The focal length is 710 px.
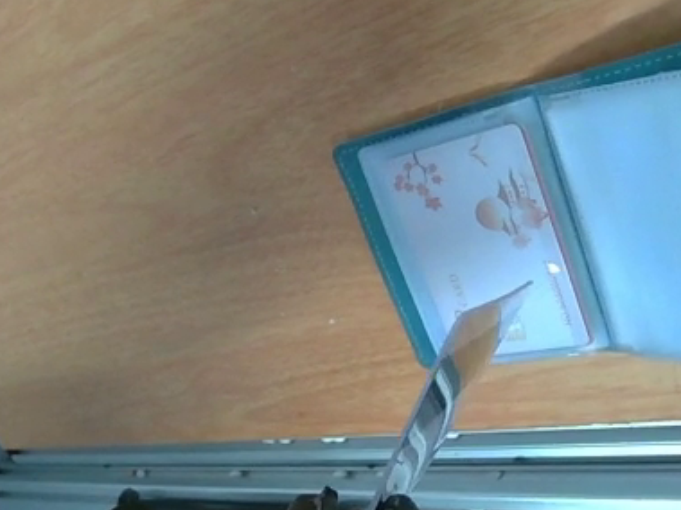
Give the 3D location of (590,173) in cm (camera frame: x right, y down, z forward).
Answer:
(7.8, -2.5, 22.0)

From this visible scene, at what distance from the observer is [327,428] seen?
14.24 inches

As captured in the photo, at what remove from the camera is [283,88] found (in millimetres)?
280

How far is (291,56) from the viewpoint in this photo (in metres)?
0.272

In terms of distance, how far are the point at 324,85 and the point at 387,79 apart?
0.027 m

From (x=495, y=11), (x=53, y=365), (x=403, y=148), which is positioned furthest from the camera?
(x=53, y=365)

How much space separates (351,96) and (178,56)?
0.266ft

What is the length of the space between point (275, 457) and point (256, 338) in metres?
0.092

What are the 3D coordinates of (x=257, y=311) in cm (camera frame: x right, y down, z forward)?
(-4.0, 2.8, 34.6)

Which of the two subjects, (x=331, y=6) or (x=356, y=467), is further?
(x=356, y=467)

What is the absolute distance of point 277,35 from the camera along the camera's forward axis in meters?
0.270

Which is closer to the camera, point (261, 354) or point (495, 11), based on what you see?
point (495, 11)

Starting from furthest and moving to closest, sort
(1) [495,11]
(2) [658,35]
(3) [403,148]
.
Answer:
1. (3) [403,148]
2. (1) [495,11]
3. (2) [658,35]

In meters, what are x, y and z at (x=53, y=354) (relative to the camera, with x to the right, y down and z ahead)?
(-0.187, 0.065, 0.459)

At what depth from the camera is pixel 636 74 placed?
205 millimetres

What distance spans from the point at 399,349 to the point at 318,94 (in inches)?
4.57

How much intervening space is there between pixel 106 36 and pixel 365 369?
0.616 feet

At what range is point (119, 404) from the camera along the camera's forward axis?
1.471 feet

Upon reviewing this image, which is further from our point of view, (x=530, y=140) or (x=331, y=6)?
(x=331, y=6)

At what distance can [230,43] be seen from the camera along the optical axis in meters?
0.282

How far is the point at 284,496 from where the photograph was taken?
1.333 ft

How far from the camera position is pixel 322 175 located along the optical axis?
29.0 cm
